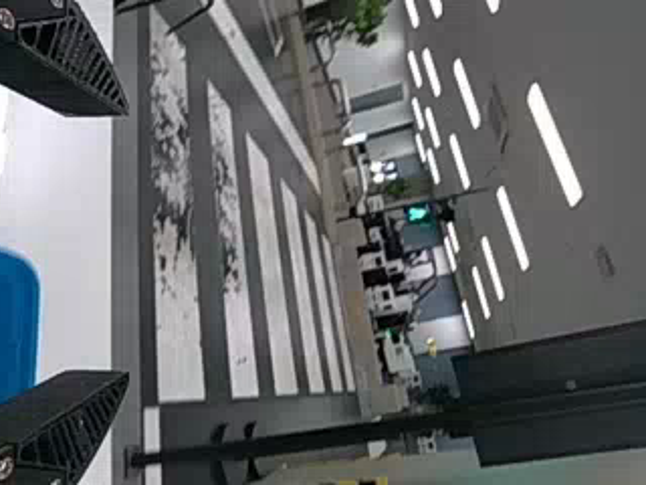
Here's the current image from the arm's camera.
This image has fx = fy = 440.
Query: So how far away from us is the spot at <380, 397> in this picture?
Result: Roughly 6.61 m from the viewpoint.
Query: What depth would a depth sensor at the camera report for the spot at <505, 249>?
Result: Close to 6.05 m.
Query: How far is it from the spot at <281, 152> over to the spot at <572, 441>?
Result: Estimated: 4.41 m.
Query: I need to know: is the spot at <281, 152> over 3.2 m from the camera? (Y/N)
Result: Y
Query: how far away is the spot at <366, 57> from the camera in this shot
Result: Depth: 7.85 m.
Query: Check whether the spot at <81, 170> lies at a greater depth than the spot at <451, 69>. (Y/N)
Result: N
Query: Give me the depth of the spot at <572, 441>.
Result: The spot at <572, 441> sits about 1.32 m away.
